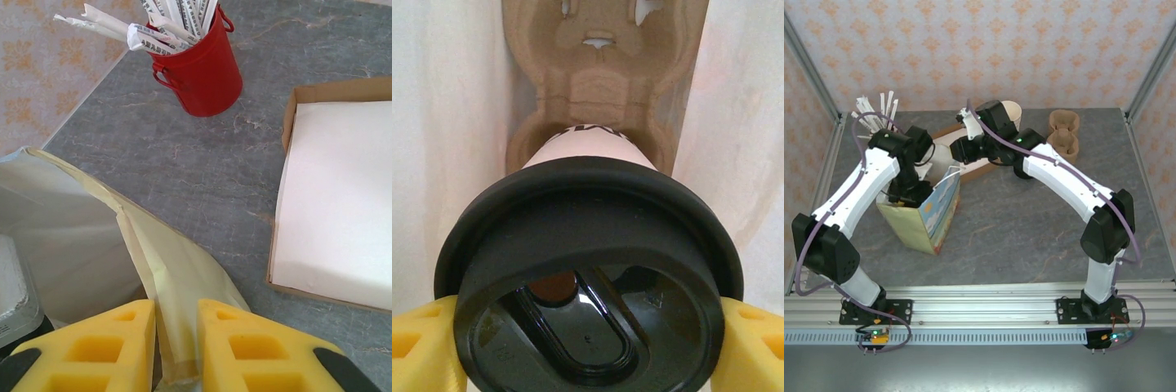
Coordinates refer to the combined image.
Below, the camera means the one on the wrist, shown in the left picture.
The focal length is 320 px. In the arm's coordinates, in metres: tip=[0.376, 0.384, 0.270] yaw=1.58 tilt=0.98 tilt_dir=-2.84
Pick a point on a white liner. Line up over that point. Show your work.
White liner: at (368, 203)
Going straight down, the gripper lands at: (176, 313)
Error right in the image ≈ 0.098 m
Error up in the image ≈ 0.110 m
Image right, in the arm's axes = (cos(yaw), sin(yaw)) = (cos(1.58), sin(1.58)) = (-0.009, 1.000)
Image up, in the arm's axes = (-sin(yaw), cos(yaw)) = (-1.000, -0.009)
Move = error right * image right + error up * image up = 0.098 * (-0.009, 1.000) + 0.110 * (-1.000, -0.009) = (-0.111, 0.097) m
New position = tip + move = (0.376, 0.384) + (-0.111, 0.097) = (0.265, 0.481) m
Length of the move = sqrt((-0.111)^2 + 0.097^2) = 0.147 m
Lined up to begin with (within 0.02 m)? 0.147 >= 0.02, so no
